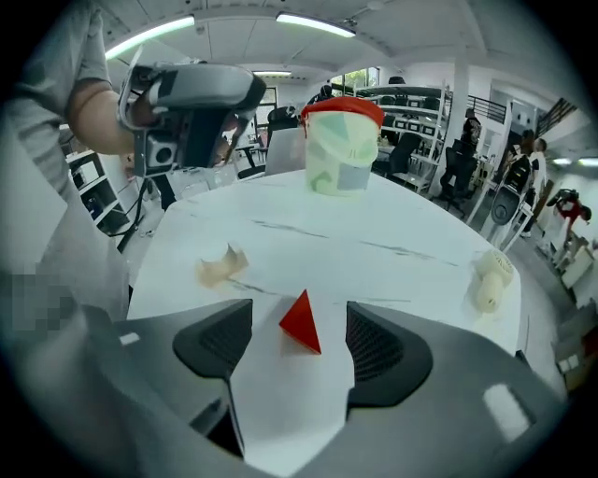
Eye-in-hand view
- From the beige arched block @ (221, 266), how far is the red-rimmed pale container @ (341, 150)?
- 306 mm
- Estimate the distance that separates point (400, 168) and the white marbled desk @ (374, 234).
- 2153 mm
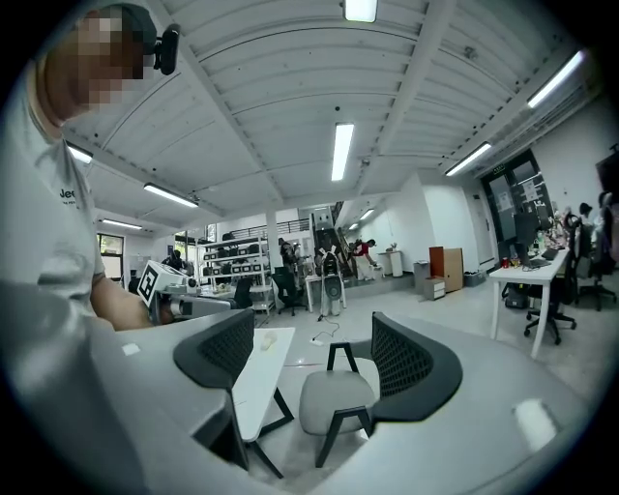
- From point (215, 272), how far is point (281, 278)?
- 2027 mm
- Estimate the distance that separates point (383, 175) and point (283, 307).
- 4060 mm
